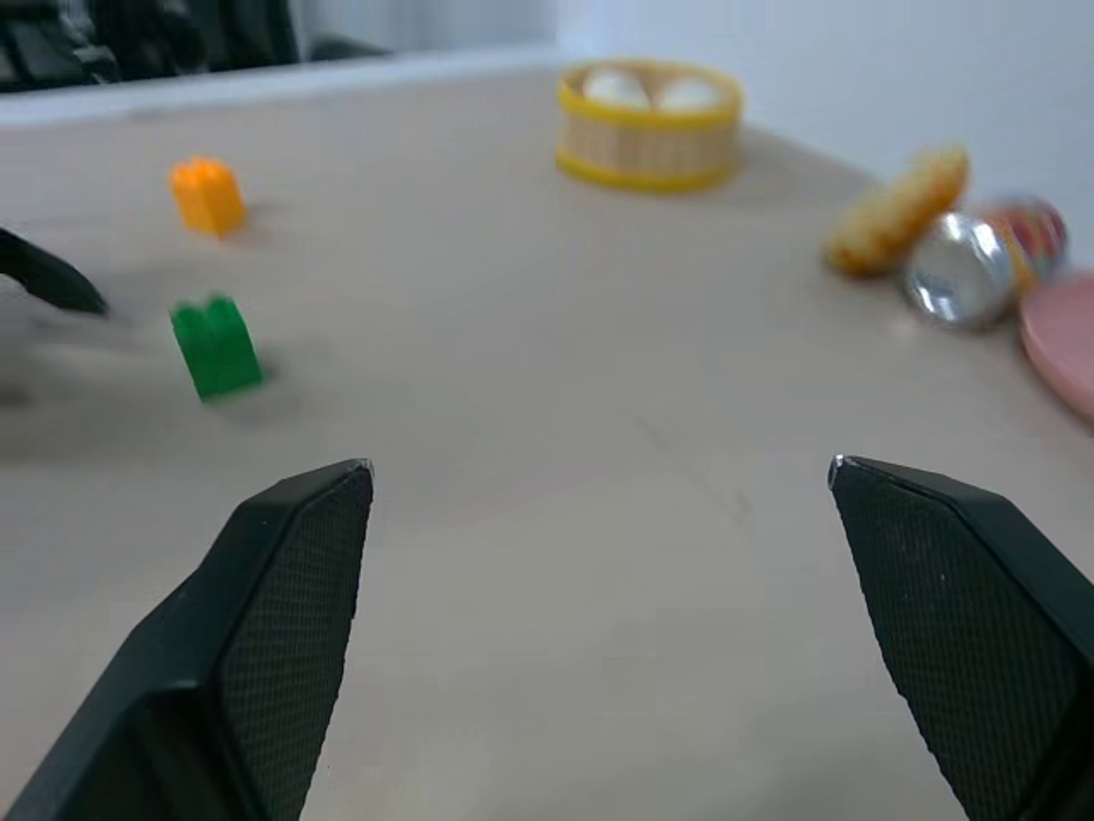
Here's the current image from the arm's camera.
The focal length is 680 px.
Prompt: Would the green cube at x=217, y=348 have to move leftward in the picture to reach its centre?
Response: No.

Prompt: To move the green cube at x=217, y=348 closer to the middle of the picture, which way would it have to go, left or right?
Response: Right.

